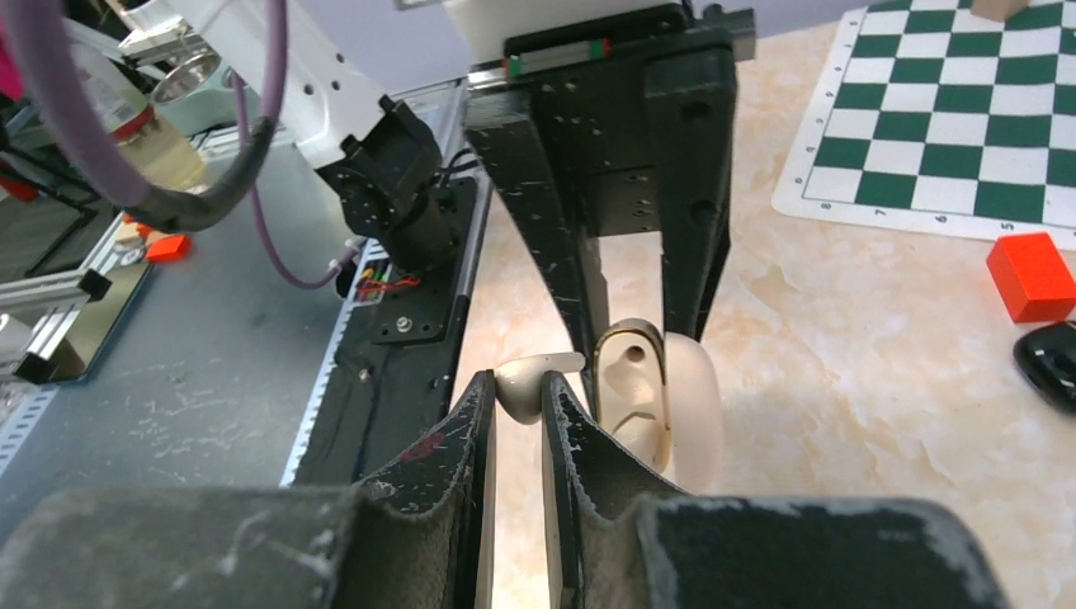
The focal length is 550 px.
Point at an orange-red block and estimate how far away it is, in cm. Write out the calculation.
Location: (169, 248)
Edge pixels: (145, 253), (190, 245)
Apparent size = sqrt((190 - 145)**2 + (253 - 245)**2) = 46 px
Real size ~ 5.7 cm
Distance = focal length * real size / apparent size = 550 * 5.7 / 46 = 68.2 cm
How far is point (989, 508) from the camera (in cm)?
28.2
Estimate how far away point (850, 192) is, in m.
0.423
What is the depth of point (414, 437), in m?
0.416
